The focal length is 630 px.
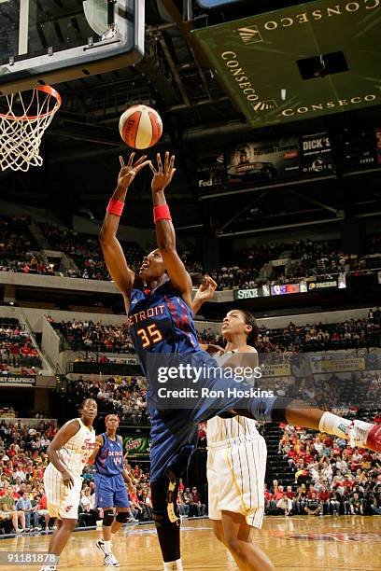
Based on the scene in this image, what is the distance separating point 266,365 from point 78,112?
13.1m

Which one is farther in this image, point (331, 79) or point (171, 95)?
point (171, 95)

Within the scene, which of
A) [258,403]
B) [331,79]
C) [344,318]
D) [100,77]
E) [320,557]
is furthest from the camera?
[344,318]

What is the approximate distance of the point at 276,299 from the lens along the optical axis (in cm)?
3044

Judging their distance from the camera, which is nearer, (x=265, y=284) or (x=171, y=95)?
(x=171, y=95)

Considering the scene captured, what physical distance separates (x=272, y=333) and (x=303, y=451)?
10569 millimetres

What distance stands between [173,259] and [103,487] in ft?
18.6

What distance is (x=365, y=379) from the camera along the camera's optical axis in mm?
22734

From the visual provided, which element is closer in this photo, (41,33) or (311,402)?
(41,33)

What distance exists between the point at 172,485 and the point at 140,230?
30.2 meters

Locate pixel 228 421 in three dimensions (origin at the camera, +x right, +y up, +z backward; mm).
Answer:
(271, -973, -4492)

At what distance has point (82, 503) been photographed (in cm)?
1480

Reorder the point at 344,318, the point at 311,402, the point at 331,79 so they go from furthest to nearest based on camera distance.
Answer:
the point at 344,318 → the point at 311,402 → the point at 331,79

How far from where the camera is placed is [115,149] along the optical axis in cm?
2781

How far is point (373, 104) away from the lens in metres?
17.6

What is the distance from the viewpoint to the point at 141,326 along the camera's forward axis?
3.93 metres

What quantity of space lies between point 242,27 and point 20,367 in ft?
51.7

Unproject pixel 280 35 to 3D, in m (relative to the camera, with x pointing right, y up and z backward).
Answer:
(1.92, 5.31, -13.34)

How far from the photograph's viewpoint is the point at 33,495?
1443cm

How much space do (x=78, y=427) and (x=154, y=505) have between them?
355 centimetres

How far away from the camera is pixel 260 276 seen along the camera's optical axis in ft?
101

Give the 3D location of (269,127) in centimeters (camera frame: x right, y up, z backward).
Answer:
(349, 701, -2777)

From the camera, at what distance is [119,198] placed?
4.25 meters
